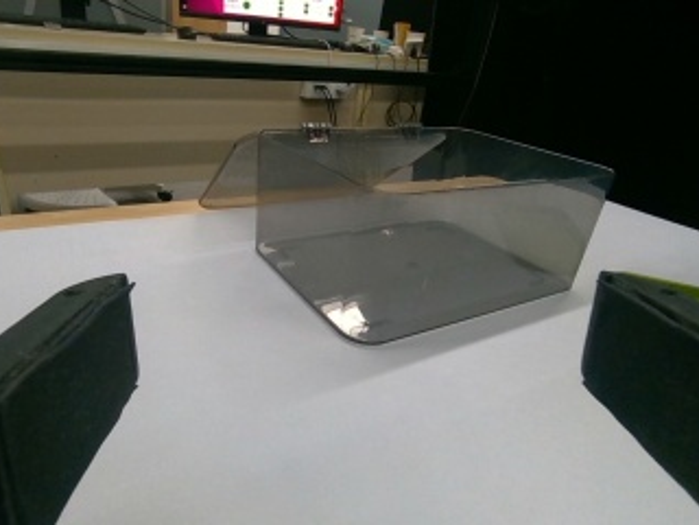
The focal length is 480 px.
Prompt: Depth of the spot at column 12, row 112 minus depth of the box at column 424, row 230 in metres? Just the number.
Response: 0.864

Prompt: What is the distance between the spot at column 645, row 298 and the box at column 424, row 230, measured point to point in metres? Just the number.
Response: 0.193

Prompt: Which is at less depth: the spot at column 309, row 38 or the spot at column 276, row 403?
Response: spot at column 276, row 403

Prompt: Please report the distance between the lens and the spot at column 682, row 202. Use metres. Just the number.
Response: 1.124

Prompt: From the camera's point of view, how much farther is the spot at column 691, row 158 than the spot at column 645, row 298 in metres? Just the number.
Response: 1.014

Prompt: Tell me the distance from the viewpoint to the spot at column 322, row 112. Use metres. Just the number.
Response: 1.646

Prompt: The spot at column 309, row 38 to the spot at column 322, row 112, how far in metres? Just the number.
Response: 0.340

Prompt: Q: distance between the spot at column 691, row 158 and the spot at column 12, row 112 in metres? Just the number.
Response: 1.615

